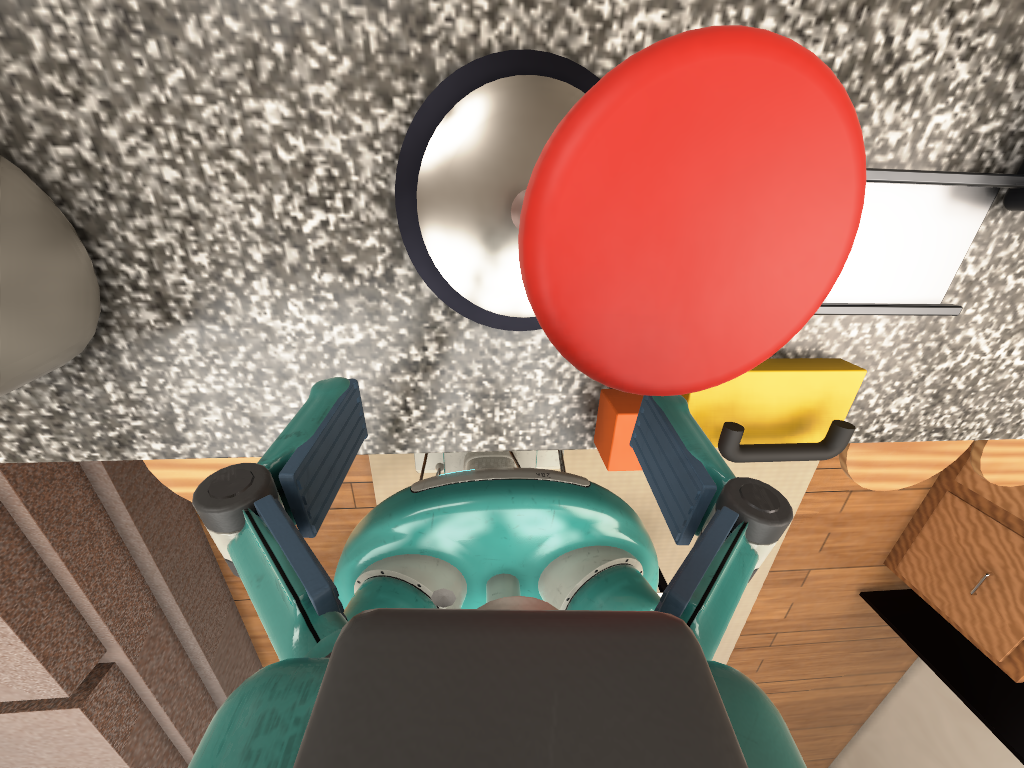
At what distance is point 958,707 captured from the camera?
2.228 m

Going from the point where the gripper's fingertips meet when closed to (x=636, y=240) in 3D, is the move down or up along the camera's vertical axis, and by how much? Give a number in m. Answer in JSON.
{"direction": "up", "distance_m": 0.030}

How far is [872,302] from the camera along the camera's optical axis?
336 mm

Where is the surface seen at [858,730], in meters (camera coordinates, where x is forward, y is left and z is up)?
(2.823, -2.558, -2.558)

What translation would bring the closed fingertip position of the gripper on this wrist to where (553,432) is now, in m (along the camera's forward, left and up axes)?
(0.239, -0.044, -0.038)

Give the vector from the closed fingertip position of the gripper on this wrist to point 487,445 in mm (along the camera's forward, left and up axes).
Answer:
(240, 21, -51)

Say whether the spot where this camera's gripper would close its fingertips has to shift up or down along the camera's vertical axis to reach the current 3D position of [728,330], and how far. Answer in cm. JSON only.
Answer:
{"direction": "up", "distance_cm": 1.8}

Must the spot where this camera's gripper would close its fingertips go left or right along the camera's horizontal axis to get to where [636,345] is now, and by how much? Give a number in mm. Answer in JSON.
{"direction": "right", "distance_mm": 24}

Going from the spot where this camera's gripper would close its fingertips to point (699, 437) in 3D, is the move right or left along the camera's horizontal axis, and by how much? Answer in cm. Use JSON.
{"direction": "right", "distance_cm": 5.8}

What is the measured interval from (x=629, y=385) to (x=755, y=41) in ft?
0.153

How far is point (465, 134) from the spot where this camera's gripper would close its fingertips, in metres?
0.184

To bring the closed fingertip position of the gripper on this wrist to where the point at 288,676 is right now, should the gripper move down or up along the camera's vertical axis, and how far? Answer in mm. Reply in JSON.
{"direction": "down", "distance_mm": 26}

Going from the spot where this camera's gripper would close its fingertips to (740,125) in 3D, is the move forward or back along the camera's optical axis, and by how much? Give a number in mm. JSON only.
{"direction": "back", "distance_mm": 86}

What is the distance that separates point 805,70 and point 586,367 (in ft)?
0.152

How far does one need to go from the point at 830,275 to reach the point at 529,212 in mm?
48

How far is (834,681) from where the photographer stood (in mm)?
2485

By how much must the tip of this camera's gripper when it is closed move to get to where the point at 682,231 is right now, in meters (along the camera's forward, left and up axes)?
(-0.081, -0.028, 0.032)

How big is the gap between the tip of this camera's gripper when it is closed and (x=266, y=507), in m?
0.075

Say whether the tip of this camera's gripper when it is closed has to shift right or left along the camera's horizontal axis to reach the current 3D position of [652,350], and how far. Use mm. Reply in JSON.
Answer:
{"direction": "right", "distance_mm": 26}

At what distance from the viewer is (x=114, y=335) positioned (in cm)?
30.3
